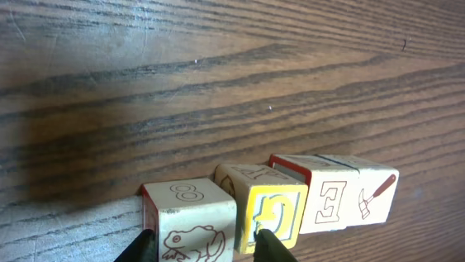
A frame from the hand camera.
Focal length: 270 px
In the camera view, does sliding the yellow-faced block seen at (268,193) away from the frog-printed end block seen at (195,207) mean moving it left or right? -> Right
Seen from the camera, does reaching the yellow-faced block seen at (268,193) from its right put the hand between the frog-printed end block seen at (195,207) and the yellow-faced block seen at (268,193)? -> No
